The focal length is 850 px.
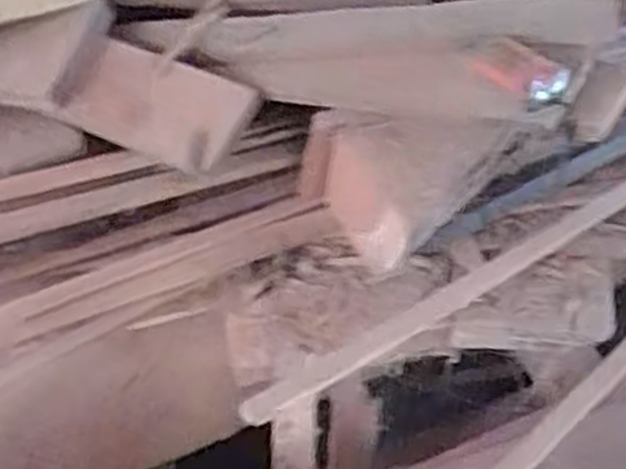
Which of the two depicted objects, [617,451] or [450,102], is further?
[617,451]

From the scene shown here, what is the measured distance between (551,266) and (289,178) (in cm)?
54.8

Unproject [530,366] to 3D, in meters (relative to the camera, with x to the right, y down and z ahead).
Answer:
(0.493, 0.298, 1.914)

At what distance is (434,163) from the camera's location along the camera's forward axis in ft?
4.75

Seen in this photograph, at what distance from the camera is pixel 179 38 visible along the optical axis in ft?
5.33

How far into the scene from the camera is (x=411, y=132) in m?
1.44

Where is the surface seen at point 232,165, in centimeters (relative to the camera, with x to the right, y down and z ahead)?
(-16.1, -13.9, 170.4)

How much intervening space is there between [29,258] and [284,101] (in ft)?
1.82

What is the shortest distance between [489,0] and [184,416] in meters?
1.02

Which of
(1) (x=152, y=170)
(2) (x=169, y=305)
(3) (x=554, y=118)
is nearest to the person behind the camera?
(3) (x=554, y=118)

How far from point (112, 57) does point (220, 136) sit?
0.25 metres

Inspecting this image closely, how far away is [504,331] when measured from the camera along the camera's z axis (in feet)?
5.30

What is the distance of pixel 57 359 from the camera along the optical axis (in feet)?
5.47

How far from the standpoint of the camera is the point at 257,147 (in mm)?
1670

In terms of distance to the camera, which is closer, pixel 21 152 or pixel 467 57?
pixel 467 57

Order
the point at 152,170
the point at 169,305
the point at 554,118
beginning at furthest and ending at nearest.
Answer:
the point at 169,305 → the point at 152,170 → the point at 554,118

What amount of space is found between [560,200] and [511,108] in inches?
19.69

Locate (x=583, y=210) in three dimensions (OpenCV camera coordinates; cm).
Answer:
(56.4, -5.0, 174.9)

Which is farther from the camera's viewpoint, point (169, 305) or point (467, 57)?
point (169, 305)

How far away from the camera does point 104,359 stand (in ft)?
5.58

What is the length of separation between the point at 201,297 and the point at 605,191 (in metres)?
0.86

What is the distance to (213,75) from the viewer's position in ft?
5.05

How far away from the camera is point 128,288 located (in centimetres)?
164.4
